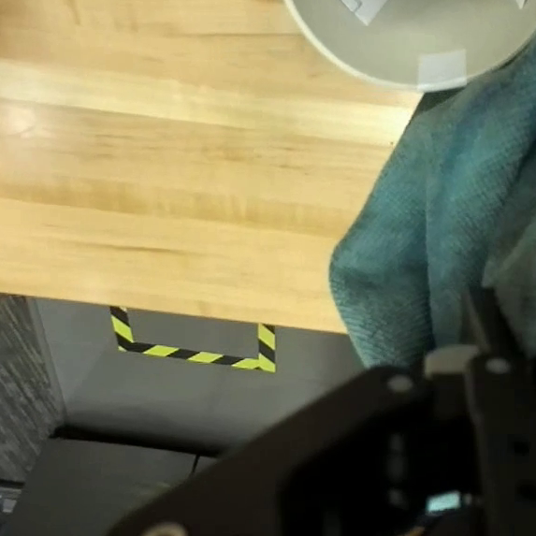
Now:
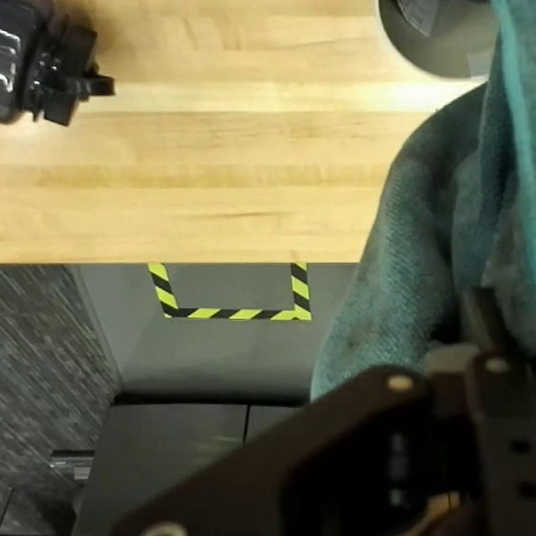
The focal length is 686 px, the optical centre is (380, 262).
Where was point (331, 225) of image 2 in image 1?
[252, 276]
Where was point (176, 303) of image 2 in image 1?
[132, 336]
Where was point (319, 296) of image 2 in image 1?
[285, 348]
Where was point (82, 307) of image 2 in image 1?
[31, 328]
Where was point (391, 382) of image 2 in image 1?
on the gripper
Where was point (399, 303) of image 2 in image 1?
moved
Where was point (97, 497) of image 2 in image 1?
out of view
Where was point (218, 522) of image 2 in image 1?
on the gripper
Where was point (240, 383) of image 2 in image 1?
[193, 430]
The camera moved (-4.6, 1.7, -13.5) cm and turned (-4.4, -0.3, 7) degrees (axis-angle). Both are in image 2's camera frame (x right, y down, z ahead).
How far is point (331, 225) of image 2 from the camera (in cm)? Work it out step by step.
Match in image 1: (252, 276)
Lens distortion: small
Corrected for the turn = (252, 276) rotated by (4.4, 0.3, -7) degrees = (255, 239)
Shift in x = 255 - 331 = -76 px
Pixels from centre = 255 - 380 = -125 px
Depth = (focal length * move right - pixels from centre * move ahead) / shift = (686 * (-4.6) - (-125) * (-13.5)) / (-76) = (-3155.6 - 1687.5) / (-76) = -4843.1 / (-76) = 63.7 cm
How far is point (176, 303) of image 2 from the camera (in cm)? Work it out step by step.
Match in image 1: (132, 336)
Lens distortion: small
Corrected for the turn = (132, 336) rotated by (4.4, 0.3, -7) degrees = (145, 312)
Shift in x = 145 - 176 = -31 px
Pixels from centre = 145 - 380 = -235 px
Depth = (focal length * move right - pixels from centre * move ahead) / shift = (686 * (-4.6) - (-235) * (-13.5)) / (-31) = (-3155.6 - 3172.5) / (-31) = -6328.1 / (-31) = 204.1 cm
